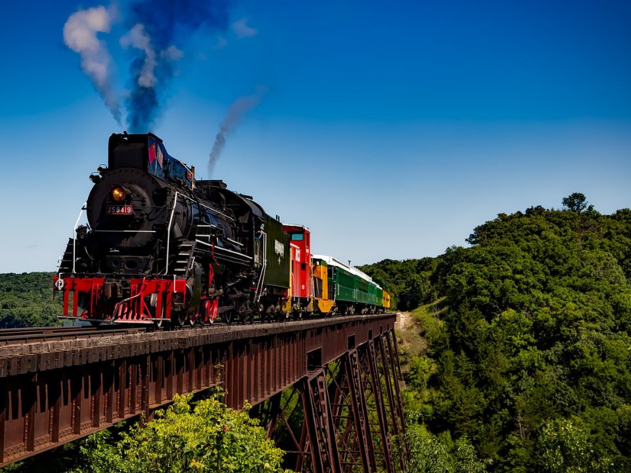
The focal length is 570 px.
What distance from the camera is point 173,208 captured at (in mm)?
12457

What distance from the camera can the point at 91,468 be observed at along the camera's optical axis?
59.2ft

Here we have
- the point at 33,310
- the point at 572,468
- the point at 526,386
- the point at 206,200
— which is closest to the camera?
the point at 206,200

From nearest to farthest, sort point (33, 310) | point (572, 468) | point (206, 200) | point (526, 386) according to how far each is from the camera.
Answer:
1. point (206, 200)
2. point (572, 468)
3. point (526, 386)
4. point (33, 310)

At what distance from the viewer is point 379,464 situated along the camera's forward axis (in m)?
32.0

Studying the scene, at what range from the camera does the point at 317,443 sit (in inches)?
631

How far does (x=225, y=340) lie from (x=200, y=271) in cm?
275

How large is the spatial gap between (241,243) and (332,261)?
13637 millimetres

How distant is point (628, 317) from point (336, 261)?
34.4 m

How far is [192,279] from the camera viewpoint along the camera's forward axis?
12.3 metres

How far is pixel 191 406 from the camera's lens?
35.7ft

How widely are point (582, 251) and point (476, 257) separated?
12979mm

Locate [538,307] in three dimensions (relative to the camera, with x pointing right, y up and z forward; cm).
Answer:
(2139, -685, 5533)

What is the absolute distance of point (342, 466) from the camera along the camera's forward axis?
25234mm

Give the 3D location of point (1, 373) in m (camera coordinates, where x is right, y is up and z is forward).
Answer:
(-2.85, -1.25, 5.09)

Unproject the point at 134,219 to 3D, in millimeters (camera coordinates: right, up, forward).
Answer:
(-4085, 376, 12718)

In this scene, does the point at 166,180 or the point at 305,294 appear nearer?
the point at 166,180

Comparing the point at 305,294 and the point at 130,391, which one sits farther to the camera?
the point at 305,294

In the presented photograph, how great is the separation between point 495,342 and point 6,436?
51076mm

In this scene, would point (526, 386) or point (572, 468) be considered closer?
point (572, 468)

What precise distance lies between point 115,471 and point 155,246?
7.66m

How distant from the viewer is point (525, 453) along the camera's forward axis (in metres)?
40.5

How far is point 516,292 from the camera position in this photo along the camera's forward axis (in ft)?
190
